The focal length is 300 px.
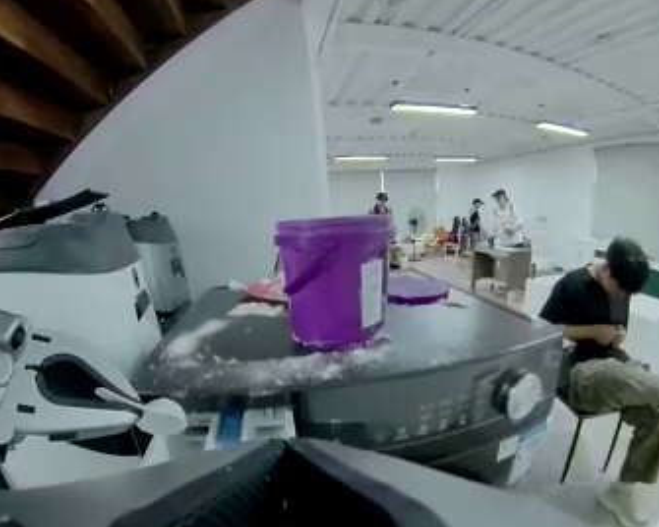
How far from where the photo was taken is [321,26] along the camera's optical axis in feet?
6.096

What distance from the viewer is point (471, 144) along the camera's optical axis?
17.771ft

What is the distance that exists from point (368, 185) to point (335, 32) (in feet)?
11.840

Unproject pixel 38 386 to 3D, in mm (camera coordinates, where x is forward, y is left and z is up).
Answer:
(143, 210, -86)

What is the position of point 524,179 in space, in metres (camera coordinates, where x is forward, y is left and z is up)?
(5.399, -3.842, 1.682)

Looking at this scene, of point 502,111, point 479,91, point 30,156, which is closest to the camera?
point 30,156

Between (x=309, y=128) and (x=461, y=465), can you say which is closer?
(x=461, y=465)

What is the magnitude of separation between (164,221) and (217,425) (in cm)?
121.6

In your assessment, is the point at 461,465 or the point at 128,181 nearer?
the point at 461,465

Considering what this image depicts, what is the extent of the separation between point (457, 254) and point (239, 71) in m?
5.325

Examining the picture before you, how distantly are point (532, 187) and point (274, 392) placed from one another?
6600 mm

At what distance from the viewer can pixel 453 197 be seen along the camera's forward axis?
5.864 meters

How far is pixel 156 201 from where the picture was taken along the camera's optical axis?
1.503 m

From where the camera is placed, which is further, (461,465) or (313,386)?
(461,465)

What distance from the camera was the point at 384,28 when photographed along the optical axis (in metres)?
2.247

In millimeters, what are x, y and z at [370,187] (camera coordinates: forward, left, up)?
(5577, -786, 1423)

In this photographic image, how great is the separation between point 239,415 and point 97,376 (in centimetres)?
17.0

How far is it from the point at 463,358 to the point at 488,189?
21.135 feet

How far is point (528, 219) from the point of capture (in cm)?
543.8

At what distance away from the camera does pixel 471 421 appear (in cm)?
33.8

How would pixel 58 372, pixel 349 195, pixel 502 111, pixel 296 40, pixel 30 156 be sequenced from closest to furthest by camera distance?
pixel 58 372 → pixel 30 156 → pixel 296 40 → pixel 502 111 → pixel 349 195

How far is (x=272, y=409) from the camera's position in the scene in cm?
31.3

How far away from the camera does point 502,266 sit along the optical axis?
165.43 inches
